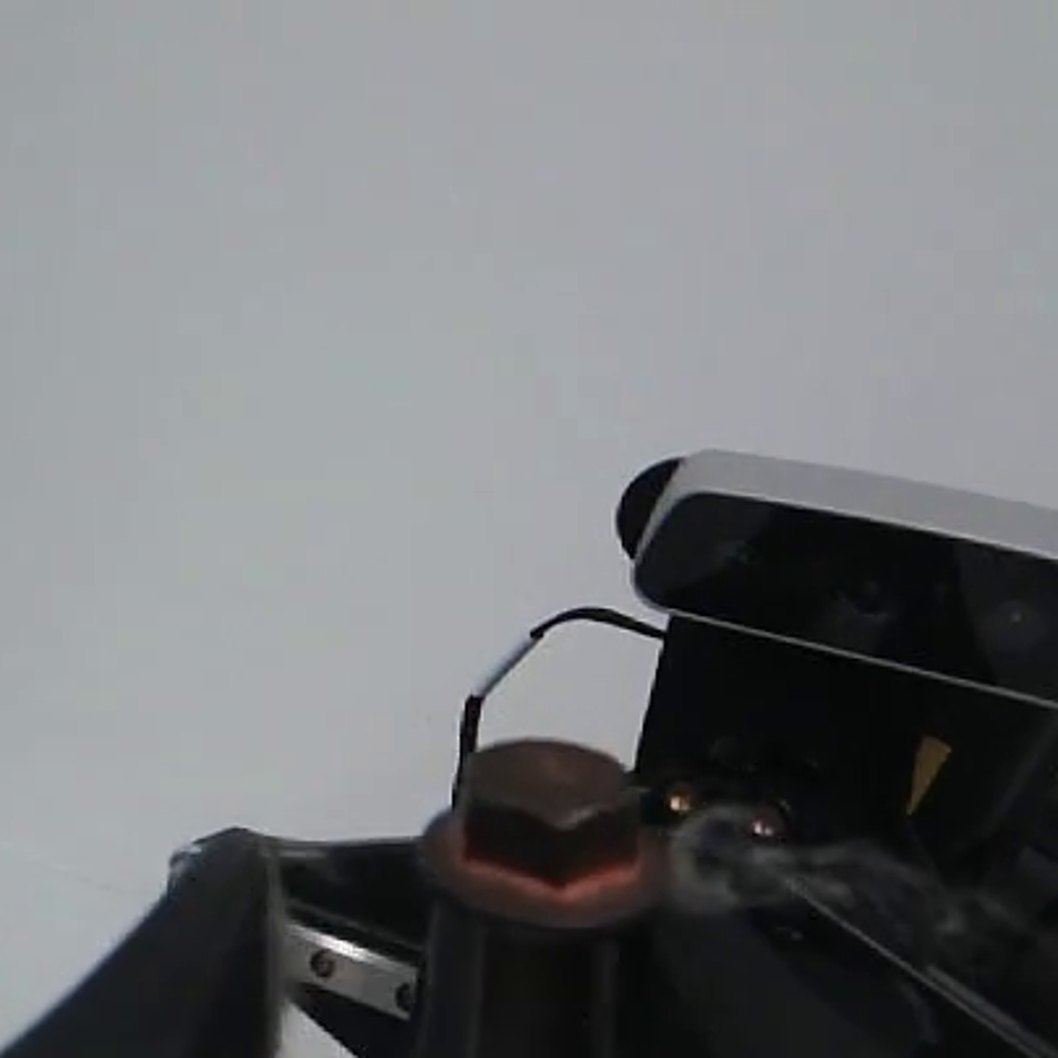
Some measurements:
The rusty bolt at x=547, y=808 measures 1.4 centimeters across.
